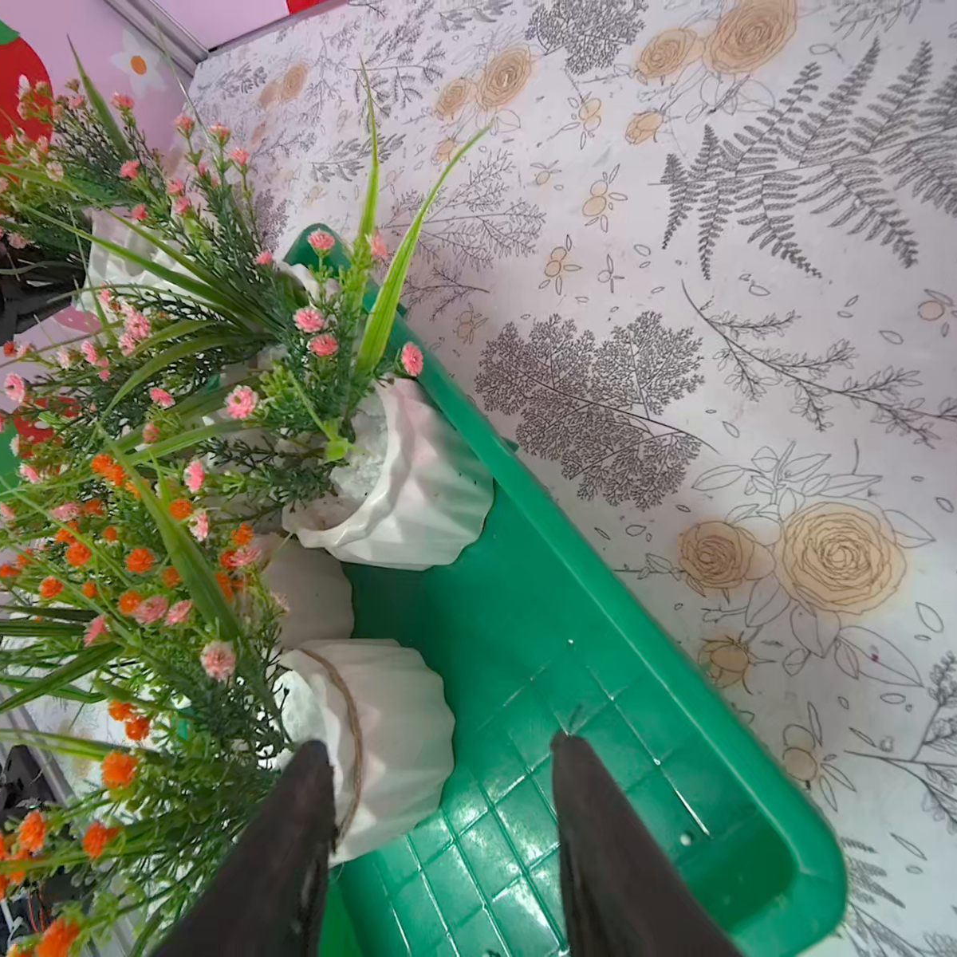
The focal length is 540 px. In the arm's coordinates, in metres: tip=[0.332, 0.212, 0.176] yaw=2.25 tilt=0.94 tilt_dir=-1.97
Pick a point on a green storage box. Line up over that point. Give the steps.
Green storage box: pixel (545, 649)
Going straight down, the gripper lands at: (656, 714)
Offset right in the picture: about -0.048 m
Offset up in the picture: about 0.025 m
Picture right, in the arm's axes = (cos(yaw), sin(yaw)) = (cos(2.25), sin(2.25)) = (-0.628, 0.778)
Picture up, in the arm's axes = (-sin(yaw), cos(yaw)) = (-0.778, -0.628)
Move = offset right * picture right + offset up * picture up = -0.048 * (-0.628, 0.778) + 0.025 * (-0.778, -0.628) = (0.011, -0.053) m
New position = tip + move = (0.332, 0.212) + (0.011, -0.053) = (0.343, 0.159) m
Distance to move = sqrt(0.011^2 + (-0.053)^2) = 0.054 m
Lined up before the move (within 0.02 m)? 0.054 >= 0.02, so no
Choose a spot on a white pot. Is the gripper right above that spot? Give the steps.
White pot: pixel (423, 510)
Going straight down, the gripper lands at: (656, 714)
Offset right in the picture: about -0.079 m
Offset up in the picture: about 0.080 m
Picture right, in the arm's axes = (cos(yaw), sin(yaw)) = (cos(2.25), sin(2.25)) = (-0.628, 0.778)
Picture up, in the arm's axes = (-sin(yaw), cos(yaw)) = (-0.778, -0.628)
Move = offset right * picture right + offset up * picture up = -0.079 * (-0.628, 0.778) + 0.080 * (-0.778, -0.628) = (-0.013, -0.112) m
New position = tip + move = (0.332, 0.212) + (-0.013, -0.112) = (0.319, 0.100) m
Distance to move = sqrt((-0.013)^2 + (-0.112)^2) = 0.113 m
Lined up (within 0.02 m)? 0.113 >= 0.02, so no
